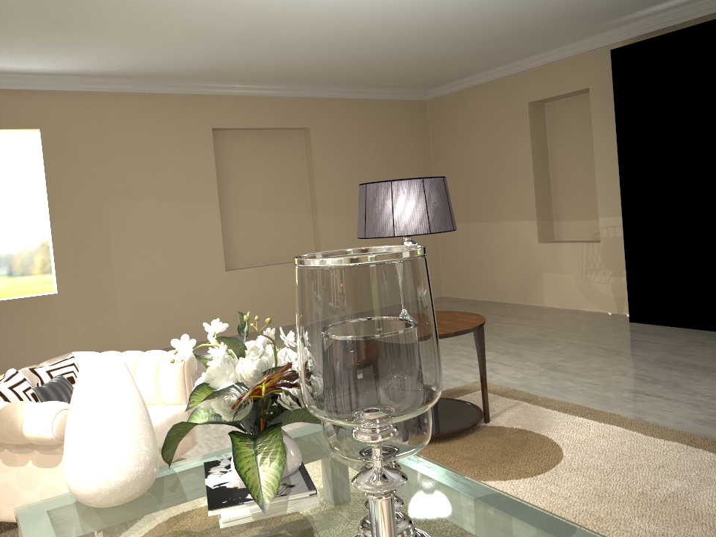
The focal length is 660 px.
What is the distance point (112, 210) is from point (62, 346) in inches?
46.9

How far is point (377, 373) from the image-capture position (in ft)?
3.48

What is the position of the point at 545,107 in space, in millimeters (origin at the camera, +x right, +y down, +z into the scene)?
(1807, -1553, 6241)

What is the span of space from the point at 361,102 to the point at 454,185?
135cm

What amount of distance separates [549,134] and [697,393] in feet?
11.5

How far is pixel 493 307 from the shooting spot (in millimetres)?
6482

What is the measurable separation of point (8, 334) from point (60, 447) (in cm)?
362

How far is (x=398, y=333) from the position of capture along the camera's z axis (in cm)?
107

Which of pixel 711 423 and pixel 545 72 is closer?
pixel 711 423

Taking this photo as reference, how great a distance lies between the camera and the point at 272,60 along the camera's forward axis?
5.36m

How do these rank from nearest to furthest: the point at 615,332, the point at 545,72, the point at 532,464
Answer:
the point at 532,464, the point at 615,332, the point at 545,72

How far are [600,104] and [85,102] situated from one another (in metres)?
4.32

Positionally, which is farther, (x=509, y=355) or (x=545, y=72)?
(x=545, y=72)

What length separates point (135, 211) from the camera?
224 inches

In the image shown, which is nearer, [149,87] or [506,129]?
[149,87]

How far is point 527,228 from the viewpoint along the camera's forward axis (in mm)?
6325

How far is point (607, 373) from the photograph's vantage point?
3.82 metres

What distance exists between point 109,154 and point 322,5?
99.0 inches

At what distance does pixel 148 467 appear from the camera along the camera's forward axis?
1.85m

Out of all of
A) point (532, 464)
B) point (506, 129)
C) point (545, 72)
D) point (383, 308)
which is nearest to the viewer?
point (383, 308)

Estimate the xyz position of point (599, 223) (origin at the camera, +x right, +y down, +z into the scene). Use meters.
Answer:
(2.08, -0.39, 5.63)

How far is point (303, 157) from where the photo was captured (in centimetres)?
670

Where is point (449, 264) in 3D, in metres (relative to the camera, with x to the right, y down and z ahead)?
(1.03, -0.05, 7.38)
